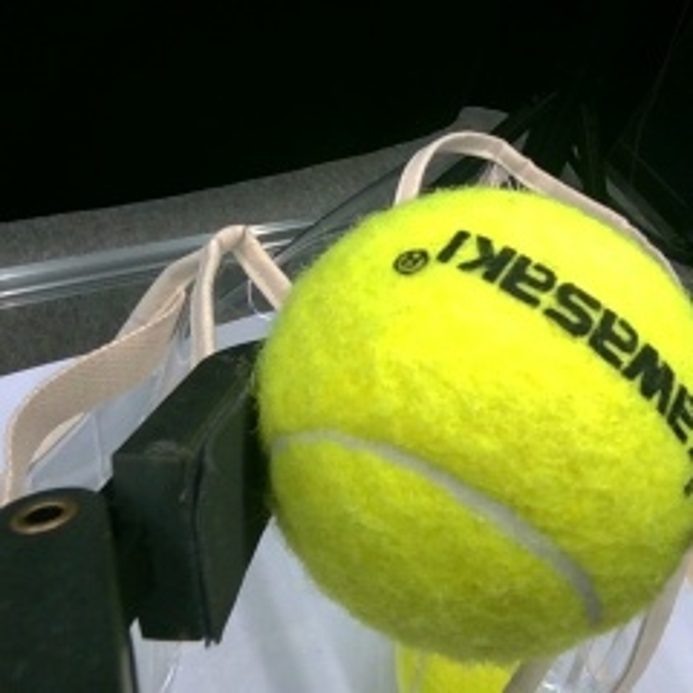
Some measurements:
**Question:** Quick one: is the held ball under 3 cm wide?
**Answer:** No

